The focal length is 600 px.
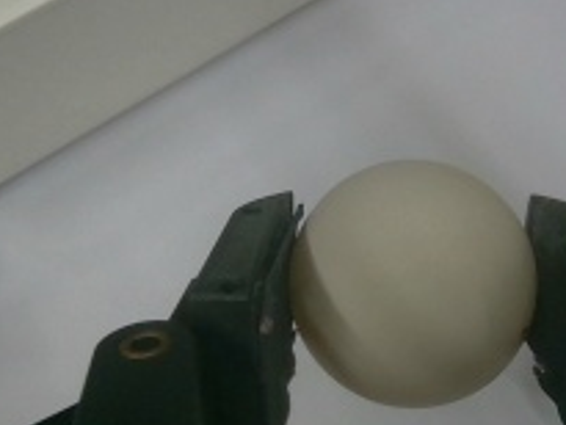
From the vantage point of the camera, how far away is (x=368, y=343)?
0.086 metres

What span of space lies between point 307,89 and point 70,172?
0.410 feet

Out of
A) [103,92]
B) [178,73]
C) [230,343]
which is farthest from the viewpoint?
[178,73]

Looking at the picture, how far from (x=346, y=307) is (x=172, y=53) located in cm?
23.1

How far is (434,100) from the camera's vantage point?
1.008 feet

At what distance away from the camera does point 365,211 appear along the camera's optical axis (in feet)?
0.294

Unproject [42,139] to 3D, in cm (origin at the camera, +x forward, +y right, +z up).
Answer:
(28.9, -10.9, 3.4)

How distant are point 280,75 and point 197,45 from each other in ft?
0.150

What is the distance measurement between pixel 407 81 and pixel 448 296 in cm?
24.7

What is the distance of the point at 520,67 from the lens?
31.1 cm

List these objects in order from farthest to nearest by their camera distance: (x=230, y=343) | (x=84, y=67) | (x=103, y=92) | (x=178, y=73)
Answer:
(x=178, y=73)
(x=103, y=92)
(x=84, y=67)
(x=230, y=343)

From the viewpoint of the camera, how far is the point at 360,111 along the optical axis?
30.8 cm

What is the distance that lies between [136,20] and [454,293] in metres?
0.216

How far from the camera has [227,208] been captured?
295mm

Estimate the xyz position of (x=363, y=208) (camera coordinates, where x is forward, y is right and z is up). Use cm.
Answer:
(9.0, 1.2, 0.1)

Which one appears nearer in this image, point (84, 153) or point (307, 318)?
point (307, 318)

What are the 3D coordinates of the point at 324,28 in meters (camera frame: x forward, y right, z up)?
(0.326, 0.023, 0.100)

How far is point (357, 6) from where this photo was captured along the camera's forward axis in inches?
12.99

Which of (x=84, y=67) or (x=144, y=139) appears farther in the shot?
(x=144, y=139)

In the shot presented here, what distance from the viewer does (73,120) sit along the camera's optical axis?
0.290 m

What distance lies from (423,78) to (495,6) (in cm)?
6.4

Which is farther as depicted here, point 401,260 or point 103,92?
point 103,92

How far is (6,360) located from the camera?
0.910 feet
